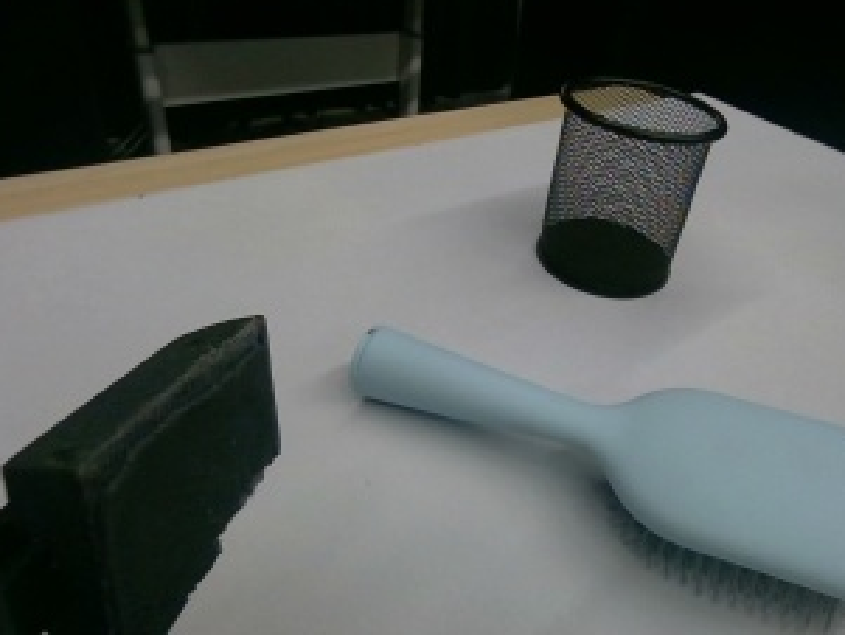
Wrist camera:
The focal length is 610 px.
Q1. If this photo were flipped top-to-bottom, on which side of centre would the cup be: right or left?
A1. right

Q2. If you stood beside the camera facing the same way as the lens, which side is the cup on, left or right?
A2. right

